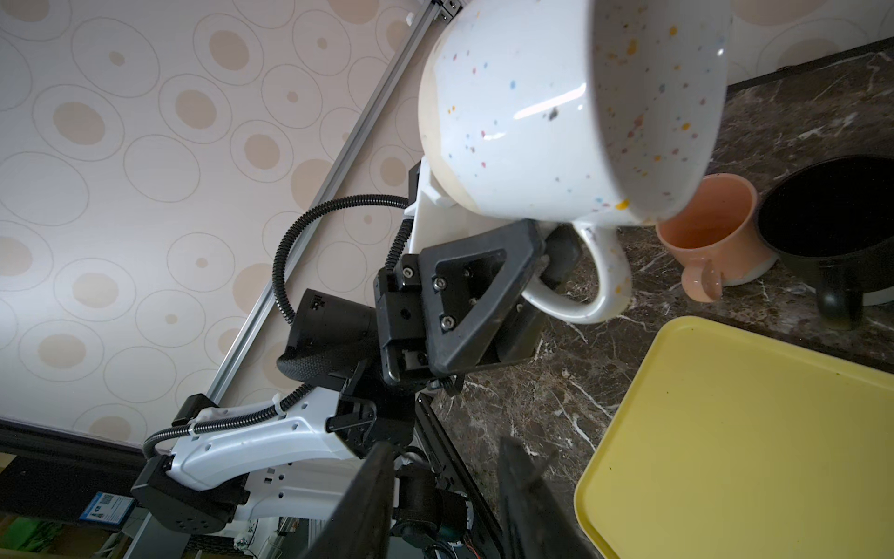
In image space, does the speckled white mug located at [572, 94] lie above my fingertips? Yes.
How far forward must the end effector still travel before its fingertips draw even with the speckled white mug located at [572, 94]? 2.3 centimetres.
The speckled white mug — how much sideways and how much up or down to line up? Right: 3.2 centimetres / up: 9.0 centimetres.
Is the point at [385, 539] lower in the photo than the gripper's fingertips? Yes.
